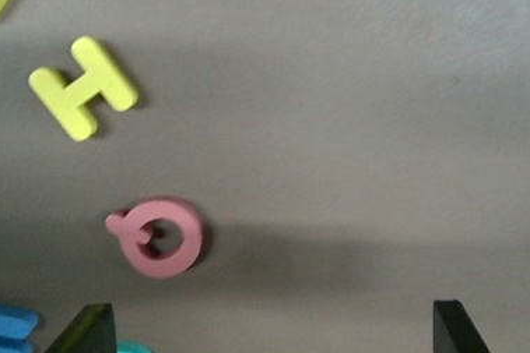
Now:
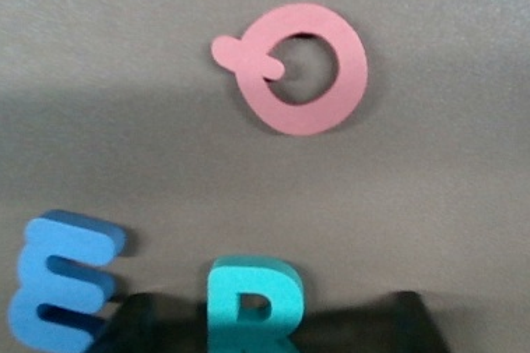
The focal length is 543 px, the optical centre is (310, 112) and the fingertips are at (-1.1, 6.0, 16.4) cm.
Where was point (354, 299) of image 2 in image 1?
out of view
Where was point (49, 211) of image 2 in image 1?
out of view
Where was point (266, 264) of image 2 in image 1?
[129, 349]
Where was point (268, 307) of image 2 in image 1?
out of view
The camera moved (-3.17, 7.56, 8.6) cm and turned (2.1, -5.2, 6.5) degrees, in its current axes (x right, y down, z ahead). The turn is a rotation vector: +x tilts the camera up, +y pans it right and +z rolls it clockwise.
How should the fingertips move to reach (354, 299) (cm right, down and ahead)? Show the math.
Match in image 1: out of view, so can't triangulate
Depth by eye ≈ 14.9 cm
Right of the camera = (x - centre x) × depth / focal length = (354 - 310) × 14.9 / 543 = 1.2 cm
Down from the camera = (y - centre y) × depth / focal length = (299 - 112) × 14.9 / 543 = 5.1 cm
From the fingertips = (right, down, depth) - fingertips = (1.2, 5.1, 14.9) - (-1.1, 6.0, 16.4) = (2.3, -0.9, -1.5) cm
Between the fingers? maybe
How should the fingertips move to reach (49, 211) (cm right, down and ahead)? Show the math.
Match in image 1: out of view, so can't triangulate
Depth by eye ≈ 14.7 cm
Right of the camera = (x - centre x) × depth / focal length = (49 - 310) × 14.7 / 543 = -7.1 cm
Down from the camera = (y - centre y) × depth / focal length = (211 - 112) × 14.7 / 543 = 2.7 cm
From the fingertips = (right, down, depth) - fingertips = (-7.1, 2.7, 14.7) - (-1.1, 6.0, 16.4) = (-6.0, -3.3, -1.7) cm
Between the fingers? no
